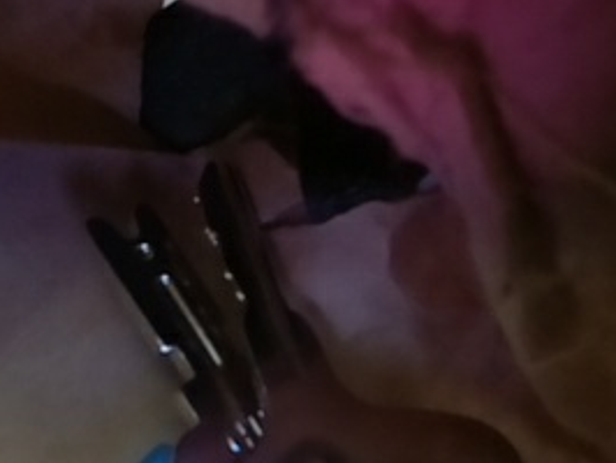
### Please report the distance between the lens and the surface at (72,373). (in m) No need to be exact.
The camera is 0.08m from the surface at (72,373).

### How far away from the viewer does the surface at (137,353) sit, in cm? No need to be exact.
Roughly 9cm from the viewpoint.

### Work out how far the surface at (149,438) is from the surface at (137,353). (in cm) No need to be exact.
Roughly 1cm.

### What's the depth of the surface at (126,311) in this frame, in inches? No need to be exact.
Roughly 3in from the viewpoint.

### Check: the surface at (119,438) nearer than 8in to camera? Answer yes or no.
Yes.

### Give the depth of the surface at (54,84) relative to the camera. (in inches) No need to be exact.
It's about 4in away.

